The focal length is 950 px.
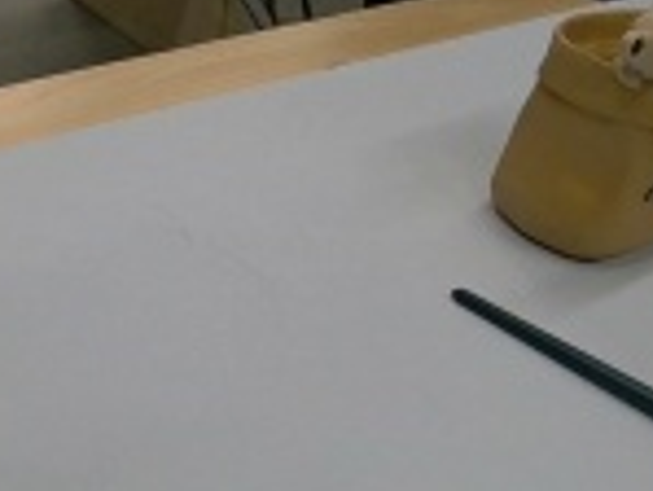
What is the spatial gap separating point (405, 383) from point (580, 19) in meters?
0.176

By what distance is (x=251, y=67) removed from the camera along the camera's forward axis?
56.5 centimetres

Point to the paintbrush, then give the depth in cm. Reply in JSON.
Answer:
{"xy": [576, 366], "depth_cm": 34.4}

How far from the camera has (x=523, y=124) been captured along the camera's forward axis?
405mm

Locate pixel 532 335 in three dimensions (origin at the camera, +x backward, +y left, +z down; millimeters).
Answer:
(-354, -72, 33)

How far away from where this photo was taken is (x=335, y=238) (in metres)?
0.394

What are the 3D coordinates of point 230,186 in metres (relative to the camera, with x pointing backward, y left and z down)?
(-0.418, 0.043, -0.025)

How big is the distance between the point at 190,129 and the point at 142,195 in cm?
6.5

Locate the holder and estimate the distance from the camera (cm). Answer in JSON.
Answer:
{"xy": [615, 133], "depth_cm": 37.7}

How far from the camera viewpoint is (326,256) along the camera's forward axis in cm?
38.3

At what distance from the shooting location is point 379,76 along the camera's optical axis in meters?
0.532

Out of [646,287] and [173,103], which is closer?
[646,287]

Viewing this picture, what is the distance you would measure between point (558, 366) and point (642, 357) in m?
0.033

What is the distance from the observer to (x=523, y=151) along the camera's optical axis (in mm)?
405

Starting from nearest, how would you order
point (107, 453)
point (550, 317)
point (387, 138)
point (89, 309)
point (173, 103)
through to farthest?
point (107, 453)
point (89, 309)
point (550, 317)
point (387, 138)
point (173, 103)

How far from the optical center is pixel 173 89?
1.741ft

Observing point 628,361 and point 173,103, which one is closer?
point 628,361

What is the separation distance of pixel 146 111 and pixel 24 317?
205mm

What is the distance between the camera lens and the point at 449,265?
390 mm
